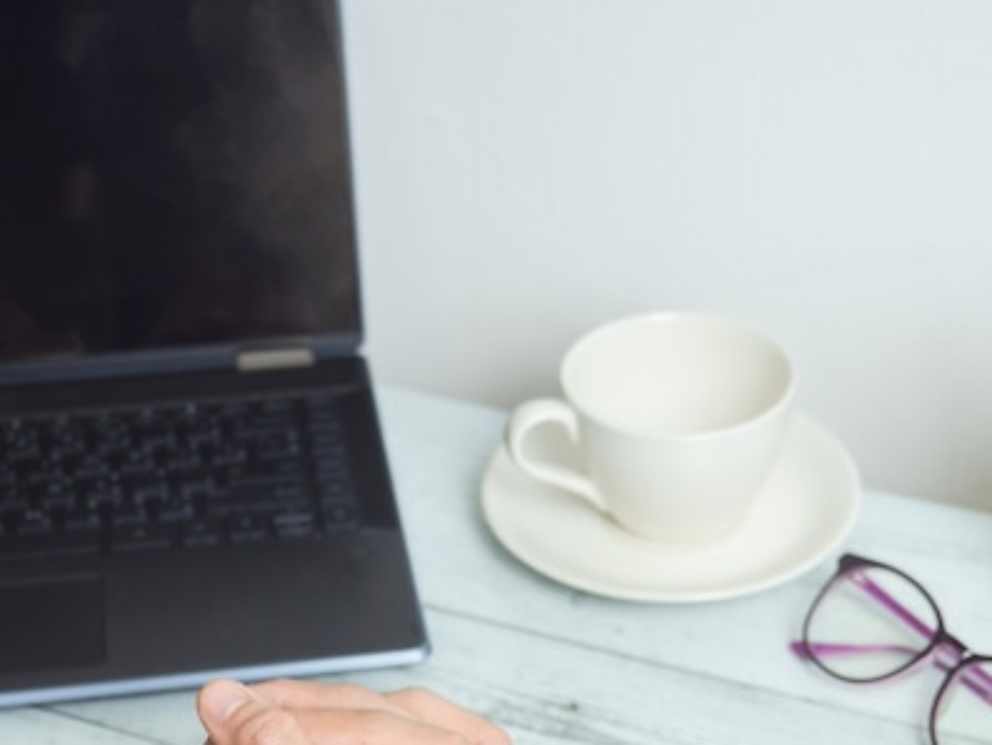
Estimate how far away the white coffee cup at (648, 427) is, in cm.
92.7
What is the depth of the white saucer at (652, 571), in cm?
94.6
